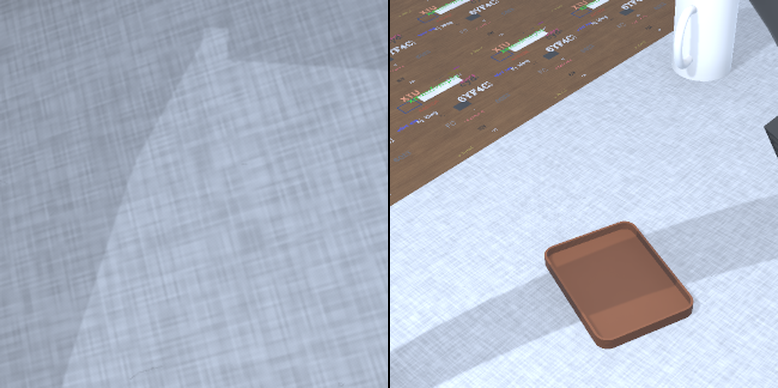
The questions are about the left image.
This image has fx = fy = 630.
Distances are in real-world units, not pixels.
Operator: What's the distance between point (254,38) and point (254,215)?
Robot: 6.4 cm.
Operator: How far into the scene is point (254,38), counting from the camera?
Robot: 22.1 cm.
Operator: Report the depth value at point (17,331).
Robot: 21.3 cm.
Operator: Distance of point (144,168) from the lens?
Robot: 21.8 cm.
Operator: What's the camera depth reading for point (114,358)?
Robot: 20.4 cm.
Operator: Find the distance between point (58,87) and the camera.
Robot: 23.2 cm.
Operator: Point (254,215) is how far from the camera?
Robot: 20.6 cm.
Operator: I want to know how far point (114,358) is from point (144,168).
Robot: 6.5 cm.
